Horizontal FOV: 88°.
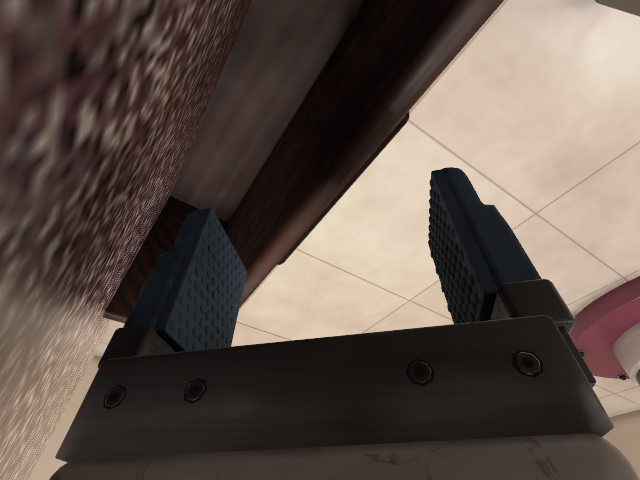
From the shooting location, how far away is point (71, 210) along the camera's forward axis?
0.076 metres

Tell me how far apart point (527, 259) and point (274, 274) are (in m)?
0.734

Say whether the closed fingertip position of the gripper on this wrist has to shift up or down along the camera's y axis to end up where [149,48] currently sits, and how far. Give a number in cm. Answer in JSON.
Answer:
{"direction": "up", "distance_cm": 3.9}

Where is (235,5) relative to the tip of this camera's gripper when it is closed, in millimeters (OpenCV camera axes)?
(-47, -120, 46)

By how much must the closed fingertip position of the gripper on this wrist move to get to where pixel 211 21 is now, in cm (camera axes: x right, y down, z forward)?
(-4.6, -8.2, 0.1)

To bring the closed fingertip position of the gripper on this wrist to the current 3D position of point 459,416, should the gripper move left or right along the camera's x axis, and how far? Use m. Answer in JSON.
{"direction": "right", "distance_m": 0.020}

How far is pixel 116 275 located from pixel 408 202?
52.1 centimetres

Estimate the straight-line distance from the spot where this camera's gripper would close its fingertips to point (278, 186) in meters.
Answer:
0.128

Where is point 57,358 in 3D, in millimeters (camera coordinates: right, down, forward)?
(-121, 54, 152)

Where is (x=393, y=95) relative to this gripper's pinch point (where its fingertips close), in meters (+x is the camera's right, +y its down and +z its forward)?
(0.029, -0.056, 0.009)

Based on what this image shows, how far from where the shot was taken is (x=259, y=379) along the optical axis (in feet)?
0.211

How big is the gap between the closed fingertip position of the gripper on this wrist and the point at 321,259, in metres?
0.623

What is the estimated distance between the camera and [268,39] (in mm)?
271

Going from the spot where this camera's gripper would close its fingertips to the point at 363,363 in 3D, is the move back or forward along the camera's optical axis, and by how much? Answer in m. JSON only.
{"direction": "back", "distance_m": 0.069}

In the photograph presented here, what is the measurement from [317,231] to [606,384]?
1.271 meters

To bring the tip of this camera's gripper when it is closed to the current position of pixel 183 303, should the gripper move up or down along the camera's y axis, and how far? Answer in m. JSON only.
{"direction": "down", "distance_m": 0.023}

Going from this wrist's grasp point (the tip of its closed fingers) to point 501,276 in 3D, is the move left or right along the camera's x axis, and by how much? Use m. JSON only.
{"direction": "right", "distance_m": 0.039}

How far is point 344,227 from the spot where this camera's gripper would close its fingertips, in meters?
0.555

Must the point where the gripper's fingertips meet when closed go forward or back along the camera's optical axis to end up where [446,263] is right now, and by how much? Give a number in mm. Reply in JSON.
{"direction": "back", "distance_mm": 22}

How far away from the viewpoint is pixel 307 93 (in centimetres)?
30.1
